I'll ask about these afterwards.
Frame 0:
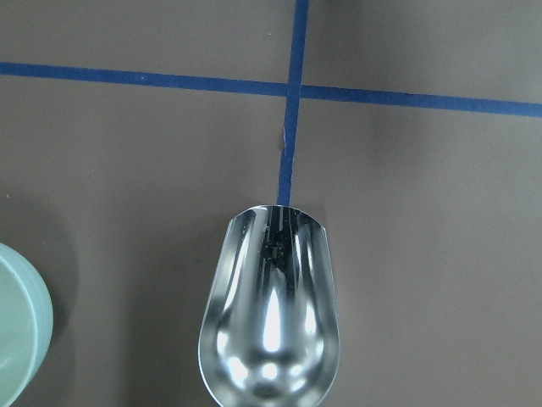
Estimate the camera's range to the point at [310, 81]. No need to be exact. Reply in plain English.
Estimated at 30 centimetres.

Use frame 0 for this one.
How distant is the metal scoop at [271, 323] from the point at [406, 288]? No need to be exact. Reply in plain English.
11 centimetres

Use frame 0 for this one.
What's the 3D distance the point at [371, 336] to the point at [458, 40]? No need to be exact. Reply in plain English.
About 23 centimetres apart.

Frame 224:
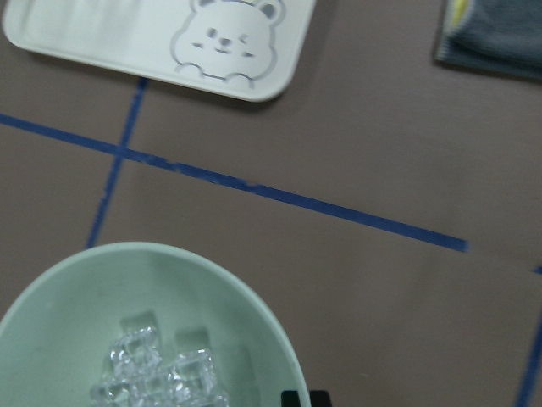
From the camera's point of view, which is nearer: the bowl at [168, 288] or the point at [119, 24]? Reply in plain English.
The bowl at [168, 288].

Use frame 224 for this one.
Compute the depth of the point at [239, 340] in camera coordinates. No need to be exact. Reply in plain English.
20 centimetres.

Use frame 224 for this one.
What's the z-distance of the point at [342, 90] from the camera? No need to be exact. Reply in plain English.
It's roughly 34 centimetres from the lens.

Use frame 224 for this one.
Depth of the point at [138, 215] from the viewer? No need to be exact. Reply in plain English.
Somewhere near 36 centimetres.

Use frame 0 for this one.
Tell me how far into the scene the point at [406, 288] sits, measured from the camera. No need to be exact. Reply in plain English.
30 centimetres from the camera.

